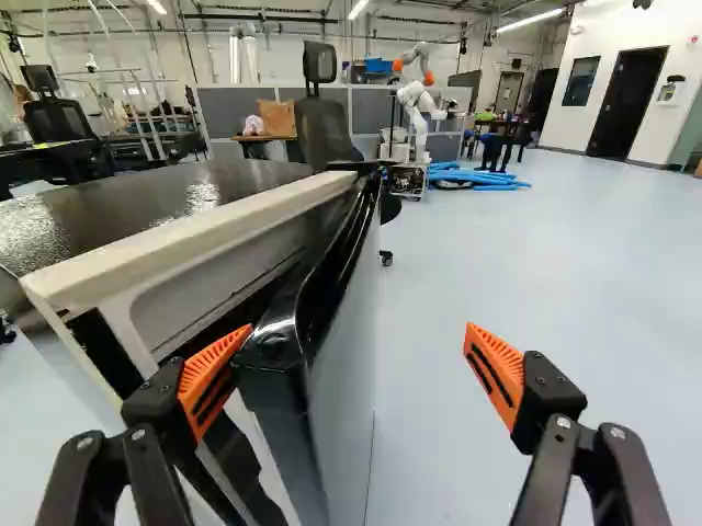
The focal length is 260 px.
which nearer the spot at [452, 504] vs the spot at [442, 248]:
the spot at [452, 504]
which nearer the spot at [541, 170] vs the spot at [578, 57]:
the spot at [541, 170]
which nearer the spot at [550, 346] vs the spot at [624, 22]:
the spot at [550, 346]
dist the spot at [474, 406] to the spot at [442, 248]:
4 ft
